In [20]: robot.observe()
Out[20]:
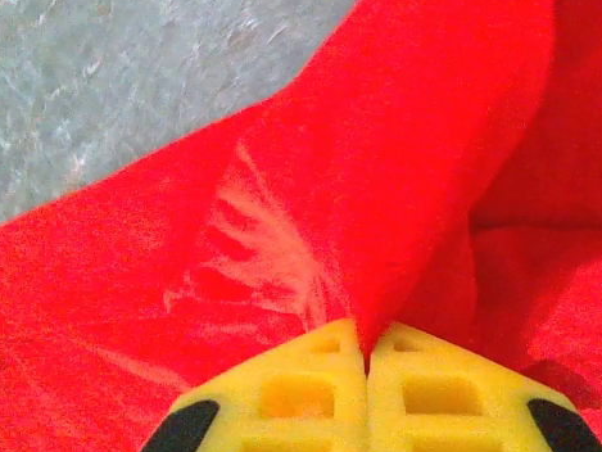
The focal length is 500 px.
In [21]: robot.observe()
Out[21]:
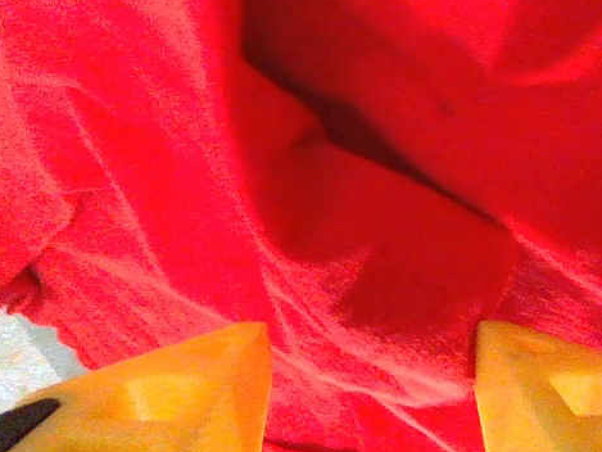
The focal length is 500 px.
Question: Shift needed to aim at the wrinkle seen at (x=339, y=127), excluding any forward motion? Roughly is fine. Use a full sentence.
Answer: You point straight at the wrinkle seen at (x=339, y=127) after moving 1 cm left and 3 cm up.

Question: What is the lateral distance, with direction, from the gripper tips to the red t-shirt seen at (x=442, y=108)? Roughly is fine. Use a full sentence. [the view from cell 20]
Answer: The side-to-side move that centers the gripper on the red t-shirt seen at (x=442, y=108) is 2 cm right.

